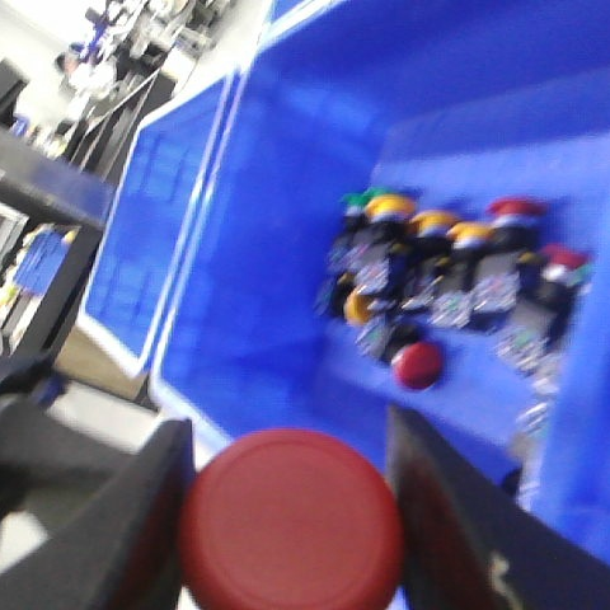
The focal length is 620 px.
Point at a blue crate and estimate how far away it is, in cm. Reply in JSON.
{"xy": [156, 202], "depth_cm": 100.2}
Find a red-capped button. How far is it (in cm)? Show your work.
Position in the image: (291, 521)
Opposite edges: (182, 519), (398, 519)
Span in pixels = 398 - 182 = 216 px
Actual span ~ 3.4 cm
Depth = focal length * actual span / span in pixels = 620 * 3.4 / 216 = 9.8 cm
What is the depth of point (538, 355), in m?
0.374
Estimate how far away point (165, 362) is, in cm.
55.7
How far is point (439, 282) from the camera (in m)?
0.471
